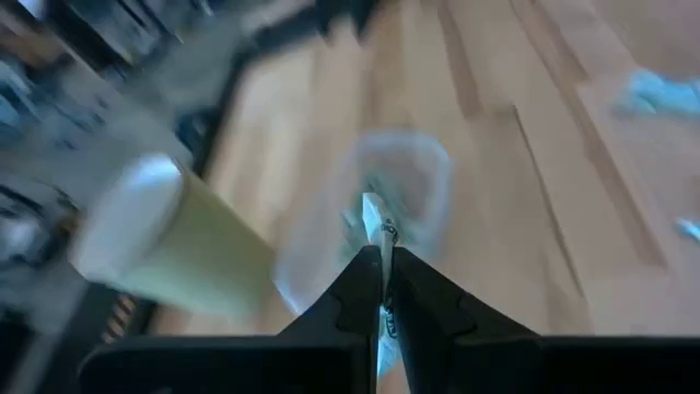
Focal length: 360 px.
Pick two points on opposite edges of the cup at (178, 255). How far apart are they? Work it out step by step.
Physical size ≈ 8.3 cm
Opposite edges: (150, 298), (217, 197)
Size in the image = sqrt((217 - 150)^2 + (298 - 197)^2) = 121 px
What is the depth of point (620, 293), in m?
0.190
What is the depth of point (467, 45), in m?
0.363
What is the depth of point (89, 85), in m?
3.695
